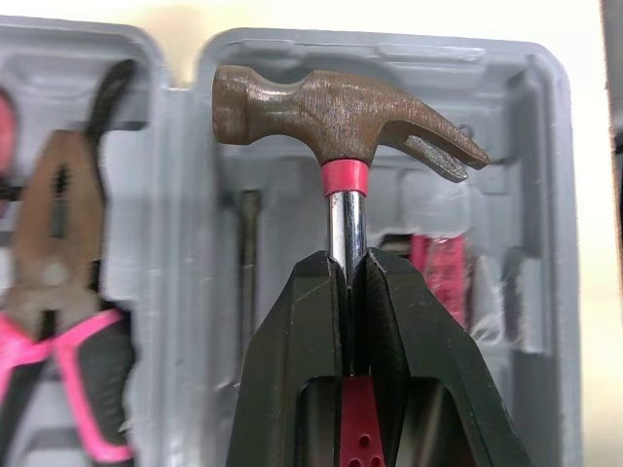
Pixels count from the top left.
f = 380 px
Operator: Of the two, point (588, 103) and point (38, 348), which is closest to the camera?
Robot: Pretty sure it's point (38, 348).
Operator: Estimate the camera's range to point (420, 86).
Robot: Roughly 0.130 m from the viewpoint.
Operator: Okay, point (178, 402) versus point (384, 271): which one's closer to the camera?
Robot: Point (384, 271) is closest.
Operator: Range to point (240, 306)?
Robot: Maybe 0.118 m.
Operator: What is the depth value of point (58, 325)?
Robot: It's roughly 0.115 m from the lens.
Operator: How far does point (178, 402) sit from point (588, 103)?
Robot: Estimated: 0.178 m.
